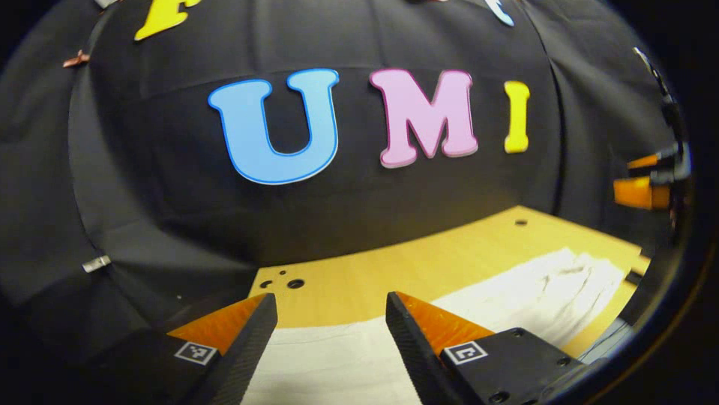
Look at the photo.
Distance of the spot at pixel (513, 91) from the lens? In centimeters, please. around 65.1 centimeters
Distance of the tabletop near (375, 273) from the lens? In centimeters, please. around 68.2 centimeters
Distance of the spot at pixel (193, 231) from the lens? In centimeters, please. around 59.7 centimeters
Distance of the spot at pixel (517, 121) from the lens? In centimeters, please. around 70.4 centimeters
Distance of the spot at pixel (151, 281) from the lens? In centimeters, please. around 46.5 centimeters
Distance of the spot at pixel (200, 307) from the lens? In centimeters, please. around 59.5 centimeters
